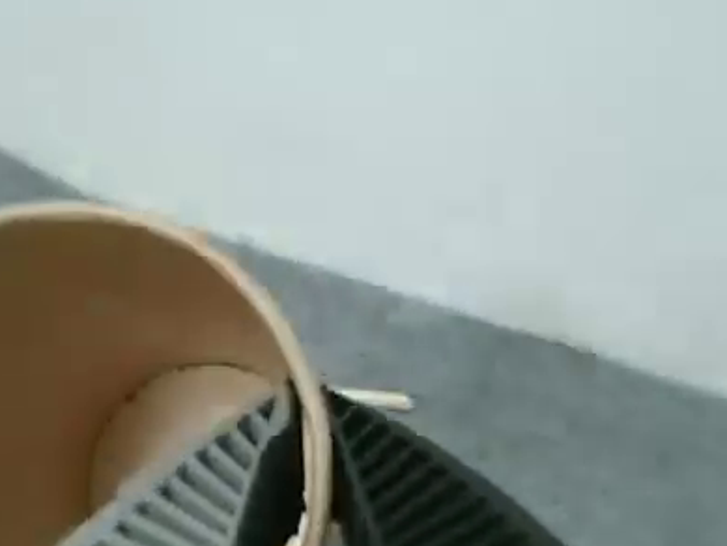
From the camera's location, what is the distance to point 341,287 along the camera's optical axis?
1.335ft

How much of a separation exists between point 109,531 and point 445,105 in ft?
1.000

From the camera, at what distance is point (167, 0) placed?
0.399 m

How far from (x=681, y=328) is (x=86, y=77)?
0.324 m

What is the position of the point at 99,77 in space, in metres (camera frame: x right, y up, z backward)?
(-0.137, 0.102, -0.443)

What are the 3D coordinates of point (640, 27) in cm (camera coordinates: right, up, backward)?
(10.7, 9.5, -32.3)

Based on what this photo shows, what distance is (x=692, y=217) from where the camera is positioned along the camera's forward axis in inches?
14.38

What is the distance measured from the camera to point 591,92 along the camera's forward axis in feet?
1.131

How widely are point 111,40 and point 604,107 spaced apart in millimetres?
245

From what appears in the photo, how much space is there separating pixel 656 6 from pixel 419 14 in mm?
96

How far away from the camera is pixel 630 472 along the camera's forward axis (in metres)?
0.335

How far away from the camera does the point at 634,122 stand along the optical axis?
1.131 feet

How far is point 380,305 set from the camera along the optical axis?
1.318 feet

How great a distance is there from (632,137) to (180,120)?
0.225m

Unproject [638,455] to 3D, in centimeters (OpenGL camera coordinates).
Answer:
(11.1, -7.4, -34.2)

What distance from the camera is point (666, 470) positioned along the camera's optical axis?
0.336 metres

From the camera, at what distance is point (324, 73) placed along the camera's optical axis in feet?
1.275

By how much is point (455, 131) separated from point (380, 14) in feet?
0.199
